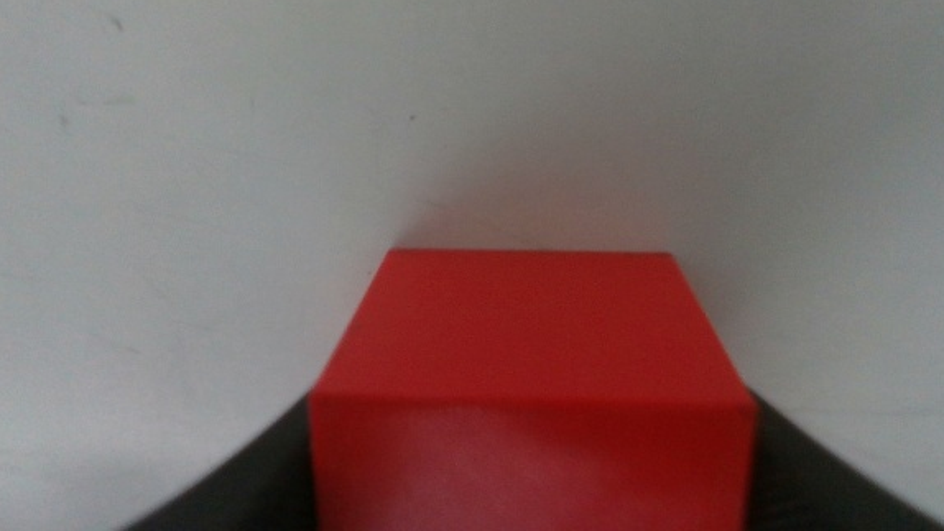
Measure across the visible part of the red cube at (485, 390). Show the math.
True span ≈ 5.3 cm
Edge pixels: (313, 390), (745, 390)
Apparent span = 745 − 313 = 432 px
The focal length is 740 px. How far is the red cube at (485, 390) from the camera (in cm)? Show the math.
Depth = focal length × true span / apparent span = 740 × 5.3 / 432 = 9.1 cm
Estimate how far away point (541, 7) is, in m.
0.12
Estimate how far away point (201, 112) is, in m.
0.13
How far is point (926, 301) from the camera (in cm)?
13.8
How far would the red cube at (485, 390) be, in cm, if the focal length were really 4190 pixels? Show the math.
Depth = focal length × true span / apparent span = 4190 × 5.3 / 432 = 51.4 cm
